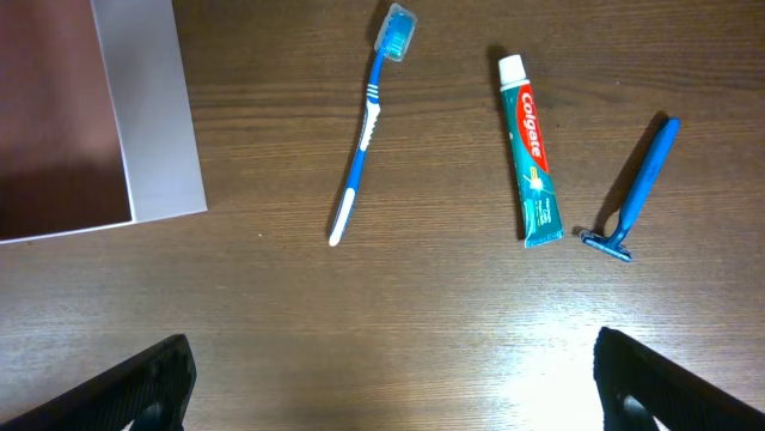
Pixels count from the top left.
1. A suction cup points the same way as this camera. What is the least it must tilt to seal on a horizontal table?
6°
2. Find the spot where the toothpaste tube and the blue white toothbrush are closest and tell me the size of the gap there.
68 mm
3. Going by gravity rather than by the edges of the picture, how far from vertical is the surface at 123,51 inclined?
0°
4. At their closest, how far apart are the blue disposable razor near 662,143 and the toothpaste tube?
12 mm
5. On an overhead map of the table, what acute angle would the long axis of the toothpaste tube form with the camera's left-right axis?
78°
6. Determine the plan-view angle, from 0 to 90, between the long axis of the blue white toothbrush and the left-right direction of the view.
71°
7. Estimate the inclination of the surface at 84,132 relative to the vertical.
90°
